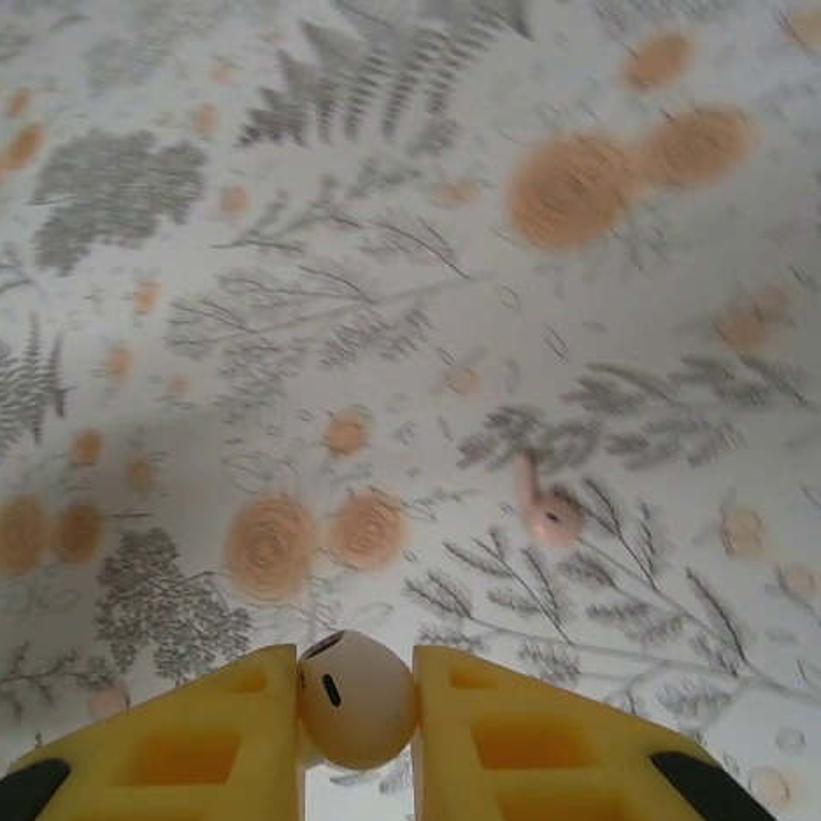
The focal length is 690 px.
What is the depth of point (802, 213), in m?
0.21
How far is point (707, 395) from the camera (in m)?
0.21
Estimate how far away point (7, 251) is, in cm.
39.5
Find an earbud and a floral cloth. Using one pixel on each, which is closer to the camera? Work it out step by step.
Earbud: pixel (551, 518), depth ~ 21.7 cm
Floral cloth: pixel (193, 306), depth ~ 31.6 cm
Depths: 21.7 < 31.6
Answer: earbud
